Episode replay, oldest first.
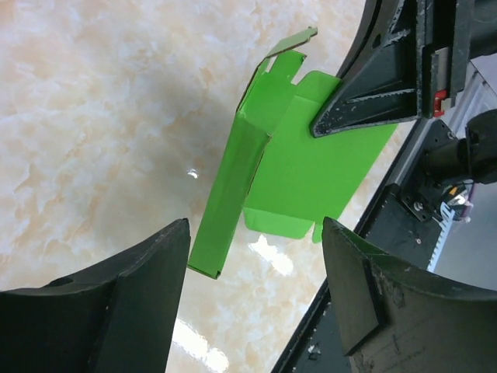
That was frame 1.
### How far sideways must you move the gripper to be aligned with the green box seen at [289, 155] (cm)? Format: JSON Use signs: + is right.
{"right_cm": 2.9}

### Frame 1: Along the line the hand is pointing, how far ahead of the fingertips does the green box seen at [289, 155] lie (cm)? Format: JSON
{"value_cm": 10.5}

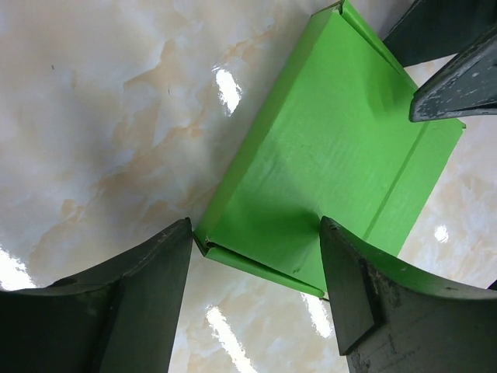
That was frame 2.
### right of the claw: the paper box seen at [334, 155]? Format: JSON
{"value": true}

